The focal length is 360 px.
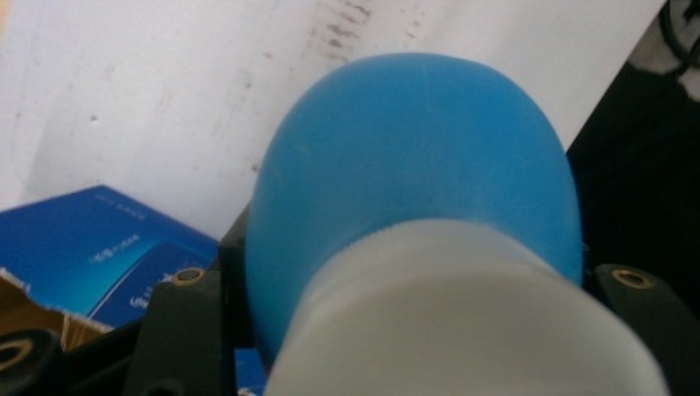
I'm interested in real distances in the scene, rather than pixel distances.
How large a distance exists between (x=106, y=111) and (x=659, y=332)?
0.400 m

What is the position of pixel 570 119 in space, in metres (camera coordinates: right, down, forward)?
(0.205, -0.074, 0.332)

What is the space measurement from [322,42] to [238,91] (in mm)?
88

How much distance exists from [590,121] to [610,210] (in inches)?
4.31

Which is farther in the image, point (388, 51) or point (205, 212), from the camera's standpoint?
point (205, 212)

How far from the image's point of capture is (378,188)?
82 millimetres

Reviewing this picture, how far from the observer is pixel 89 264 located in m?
0.244

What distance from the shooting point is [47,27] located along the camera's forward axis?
310mm

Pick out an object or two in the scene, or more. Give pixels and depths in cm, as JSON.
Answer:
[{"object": "box", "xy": [101, 248], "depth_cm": 26.4}, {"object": "bottle", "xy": [413, 183], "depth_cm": 8.1}]

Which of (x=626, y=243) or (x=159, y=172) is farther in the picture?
(x=626, y=243)

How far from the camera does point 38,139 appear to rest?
334 mm

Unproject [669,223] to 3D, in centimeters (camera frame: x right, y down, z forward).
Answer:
(35.0, 2.8, 39.0)

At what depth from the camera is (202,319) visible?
0.077m

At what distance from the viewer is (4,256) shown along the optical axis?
217 millimetres

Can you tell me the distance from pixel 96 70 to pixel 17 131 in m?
0.099

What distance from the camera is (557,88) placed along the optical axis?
32.5cm

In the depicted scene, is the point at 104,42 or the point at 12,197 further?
the point at 12,197

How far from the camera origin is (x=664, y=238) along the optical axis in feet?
1.280
